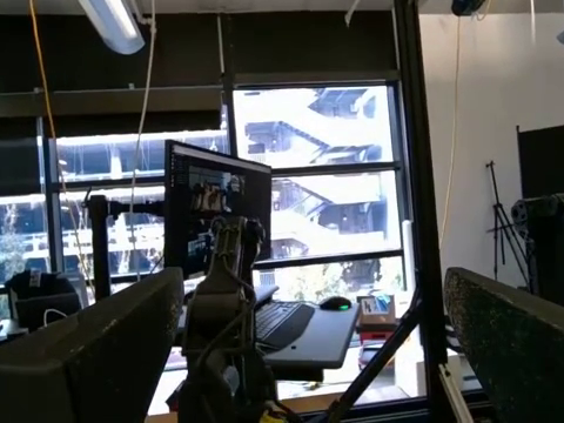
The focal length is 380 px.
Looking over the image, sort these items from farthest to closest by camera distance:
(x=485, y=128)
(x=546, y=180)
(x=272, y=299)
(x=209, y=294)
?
(x=485, y=128) > (x=546, y=180) > (x=272, y=299) > (x=209, y=294)

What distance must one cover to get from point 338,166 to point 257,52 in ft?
4.286

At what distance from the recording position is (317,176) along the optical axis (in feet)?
12.117

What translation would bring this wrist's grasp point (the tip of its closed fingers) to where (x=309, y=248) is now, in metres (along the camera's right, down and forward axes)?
(0.255, 0.336, 3.556)

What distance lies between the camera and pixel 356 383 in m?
0.722

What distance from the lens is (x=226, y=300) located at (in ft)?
1.586

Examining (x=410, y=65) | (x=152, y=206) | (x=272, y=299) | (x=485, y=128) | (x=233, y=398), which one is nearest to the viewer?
(x=233, y=398)

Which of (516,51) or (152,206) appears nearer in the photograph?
(152,206)

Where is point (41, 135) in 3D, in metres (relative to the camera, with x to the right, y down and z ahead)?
(-2.094, -0.660, 3.258)

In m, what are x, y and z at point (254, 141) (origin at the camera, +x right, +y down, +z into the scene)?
(-0.263, -0.659, 3.598)

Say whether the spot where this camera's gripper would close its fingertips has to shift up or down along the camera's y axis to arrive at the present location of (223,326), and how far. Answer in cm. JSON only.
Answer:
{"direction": "down", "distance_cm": 12.2}

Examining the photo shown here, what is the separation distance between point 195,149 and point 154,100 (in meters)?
2.612

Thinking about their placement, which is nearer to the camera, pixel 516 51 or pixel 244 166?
pixel 244 166

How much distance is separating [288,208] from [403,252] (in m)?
1.221

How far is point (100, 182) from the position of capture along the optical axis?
334.3 centimetres

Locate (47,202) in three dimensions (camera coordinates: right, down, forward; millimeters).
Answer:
(-2045, -77, 3261)

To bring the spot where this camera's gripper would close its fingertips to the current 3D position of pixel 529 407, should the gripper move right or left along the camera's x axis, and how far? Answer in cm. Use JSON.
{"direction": "right", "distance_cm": 4.1}

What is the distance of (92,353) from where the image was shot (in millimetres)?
64

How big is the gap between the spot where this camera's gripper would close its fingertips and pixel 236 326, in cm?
38.2

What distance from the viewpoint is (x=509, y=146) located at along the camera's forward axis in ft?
11.885

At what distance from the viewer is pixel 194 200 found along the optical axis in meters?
1.057

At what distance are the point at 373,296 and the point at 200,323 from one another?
3.244 metres

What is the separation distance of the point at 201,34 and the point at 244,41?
39.8 centimetres

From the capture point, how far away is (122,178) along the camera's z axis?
337.0 centimetres

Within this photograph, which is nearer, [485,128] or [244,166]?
[244,166]

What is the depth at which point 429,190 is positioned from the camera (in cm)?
72.6

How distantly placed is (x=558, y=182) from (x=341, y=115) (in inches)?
73.84
